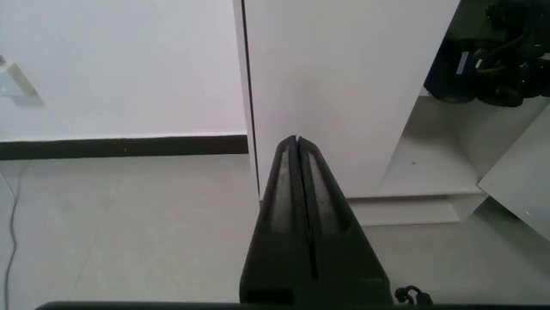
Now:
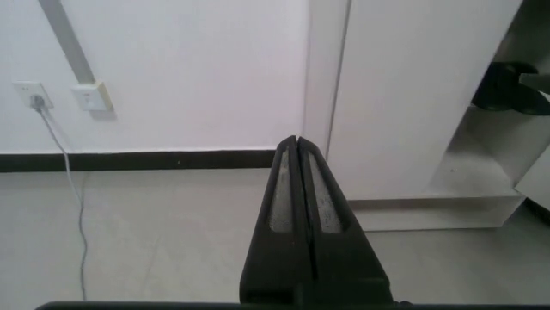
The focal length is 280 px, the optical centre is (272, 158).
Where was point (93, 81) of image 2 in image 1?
[2, 62]
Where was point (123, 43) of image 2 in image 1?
[24, 18]
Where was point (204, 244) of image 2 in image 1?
[142, 243]
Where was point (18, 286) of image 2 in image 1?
out of view
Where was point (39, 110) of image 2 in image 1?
out of view
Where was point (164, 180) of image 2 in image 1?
[107, 170]
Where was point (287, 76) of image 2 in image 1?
[226, 55]
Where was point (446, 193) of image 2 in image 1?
[402, 190]
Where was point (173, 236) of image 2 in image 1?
[109, 233]
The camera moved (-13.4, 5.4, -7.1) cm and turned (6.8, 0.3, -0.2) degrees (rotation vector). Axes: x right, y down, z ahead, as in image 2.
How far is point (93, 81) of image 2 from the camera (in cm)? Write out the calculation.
Same point in image 1: (2, 62)
Lens distortion: small
With the camera's turn undone = (2, 62) rotated by (-6.8, -0.3, 0.2) degrees = (8, 97)
Disparity in x = 8 - 93 = -85 px
Pixels from centre = 8 - 272 = -264 px
Depth = (focal length · move right - pixels from centre · move ahead) / disparity = (280 · (-13.4) - (-264) · (-7.1)) / (-85) = (-3752 - 1874.4) / (-85) = -5626.4 / (-85) = 66.2 cm
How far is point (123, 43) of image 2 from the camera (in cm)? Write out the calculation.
Same point in image 1: (24, 18)
Lens distortion: small
With the camera's turn undone = (24, 18) rotated by (-6.8, -0.3, 0.2) degrees = (34, 56)
Disparity in x = 34 - 123 = -89 px
Pixels from centre = 34 - 272 = -238 px
Depth = (focal length · move right - pixels from centre · move ahead) / disparity = (280 · (-13.4) - (-238) · (-7.1)) / (-89) = (-3752 - 1689.8) / (-89) = -5441.8 / (-89) = 61.1 cm
